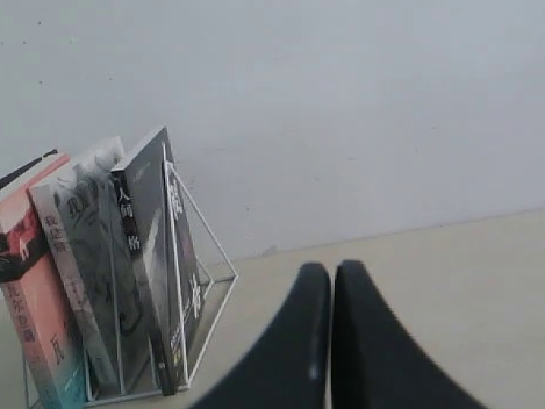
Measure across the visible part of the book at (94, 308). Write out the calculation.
Actual size ≈ 21.7 cm
Opposite edges: (75, 158), (105, 392)
Apparent size = √((105 − 75)² + (392 − 158)²) = 236 px
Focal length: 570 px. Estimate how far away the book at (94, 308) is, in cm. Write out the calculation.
Depth = focal length × actual size / apparent size = 570 × 21.7 / 236 = 52.4 cm
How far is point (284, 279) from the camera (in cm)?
66.6
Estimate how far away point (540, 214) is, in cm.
66.7
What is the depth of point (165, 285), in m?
0.51
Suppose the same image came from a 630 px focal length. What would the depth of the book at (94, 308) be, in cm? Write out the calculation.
Depth = focal length × actual size / apparent size = 630 × 21.7 / 236 = 57.9 cm
